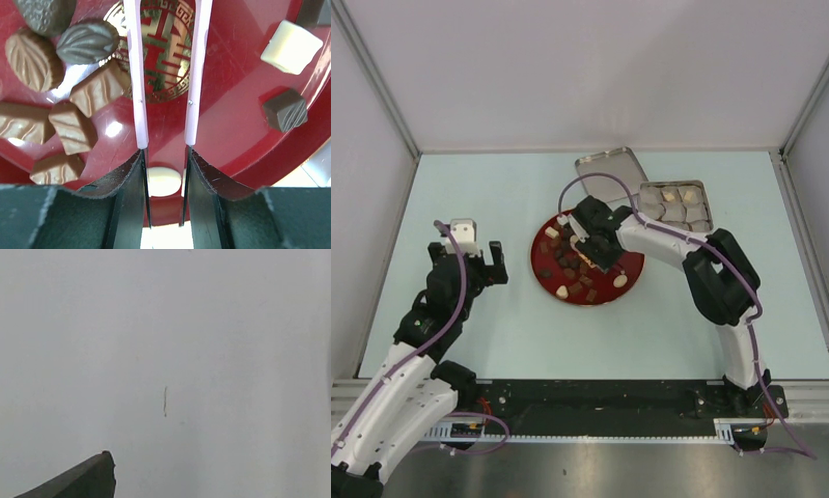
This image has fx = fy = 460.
Give me the depth of pixel column 174, row 476. Use millimeters. Leave out the unit.
Answer:
332
Compute the norm of the vector from pixel column 73, row 476 to pixel column 186, row 363. Use millimeters. Leave out the unit.
Answer:
251
For pixel column 318, row 344 and pixel column 73, row 476, how much farther from the camera is the first (millimeters)? Leave out the unit.
Answer:
233
Is distance camera to pixel column 156, row 372 smaller than 610 mm?
Answer:
yes
If you stretched a string from pixel column 303, row 406 straight to pixel column 174, row 476, how long would it be (millimeters)? Leave out the unit.
Answer:
111
Tell me how far into the scene pixel column 186, row 363 sits, measured from the camera. Use millimeters. Leave out the unit.
Answer:
371
Camera distance of pixel column 317, row 327 (millimeters)? Leave out the unit.
Answer:
366
